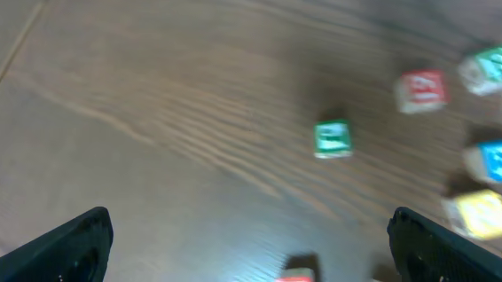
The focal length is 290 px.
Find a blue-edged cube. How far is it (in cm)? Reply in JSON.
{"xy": [497, 161], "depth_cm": 23.1}
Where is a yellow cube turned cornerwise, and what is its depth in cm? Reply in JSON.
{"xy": [482, 221], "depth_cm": 22.4}
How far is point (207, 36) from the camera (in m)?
0.363
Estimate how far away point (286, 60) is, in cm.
33.0
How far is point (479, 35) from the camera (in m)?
0.287
